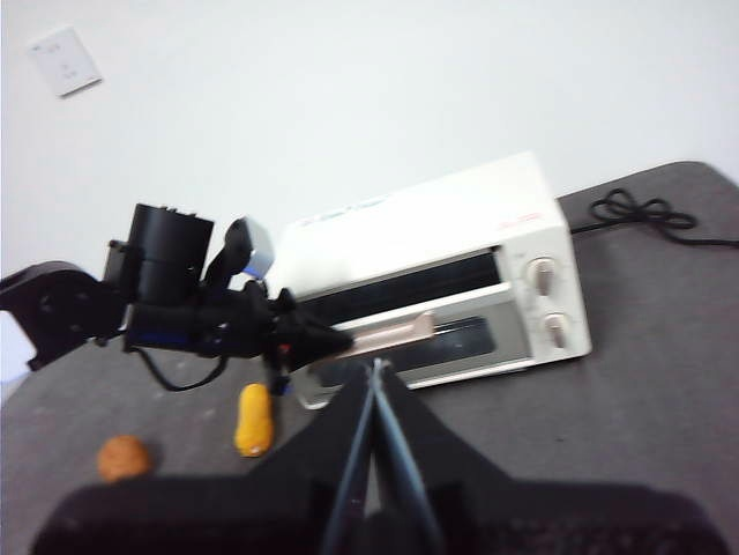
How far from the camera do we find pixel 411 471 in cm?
8.3

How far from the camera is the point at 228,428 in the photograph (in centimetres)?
74.1

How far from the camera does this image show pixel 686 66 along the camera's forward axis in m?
0.847

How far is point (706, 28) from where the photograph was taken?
0.817 m

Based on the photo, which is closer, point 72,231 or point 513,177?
point 513,177

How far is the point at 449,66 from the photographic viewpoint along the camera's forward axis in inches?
33.64

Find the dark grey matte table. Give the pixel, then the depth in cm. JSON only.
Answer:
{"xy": [658, 406], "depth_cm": 54.2}

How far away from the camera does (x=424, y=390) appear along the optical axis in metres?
0.671

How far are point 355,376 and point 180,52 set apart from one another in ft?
2.906

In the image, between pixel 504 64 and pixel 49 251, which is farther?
pixel 49 251

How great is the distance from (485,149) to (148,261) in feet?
2.176

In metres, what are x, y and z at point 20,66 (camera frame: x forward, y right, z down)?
(0.862, -0.595, -0.348)

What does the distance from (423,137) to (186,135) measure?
0.417 metres

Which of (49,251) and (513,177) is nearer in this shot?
(513,177)

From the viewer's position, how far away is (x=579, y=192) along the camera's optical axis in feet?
3.141

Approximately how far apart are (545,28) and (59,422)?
1034 millimetres

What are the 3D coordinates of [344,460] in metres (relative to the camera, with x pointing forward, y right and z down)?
(0.083, -0.005, 0.030)

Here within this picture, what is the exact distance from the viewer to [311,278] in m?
0.592
